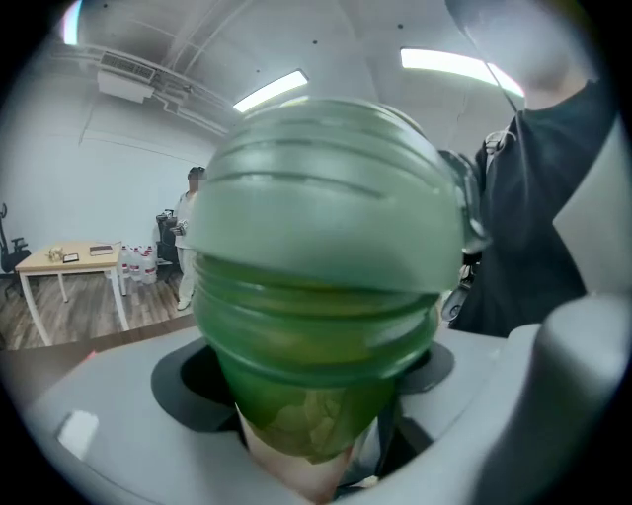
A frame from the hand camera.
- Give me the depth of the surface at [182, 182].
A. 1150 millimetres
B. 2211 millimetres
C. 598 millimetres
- B
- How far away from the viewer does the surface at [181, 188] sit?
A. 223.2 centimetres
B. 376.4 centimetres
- A
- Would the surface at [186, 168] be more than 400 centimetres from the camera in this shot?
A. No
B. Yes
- A
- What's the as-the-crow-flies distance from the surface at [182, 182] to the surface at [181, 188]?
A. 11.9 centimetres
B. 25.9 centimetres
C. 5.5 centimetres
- A
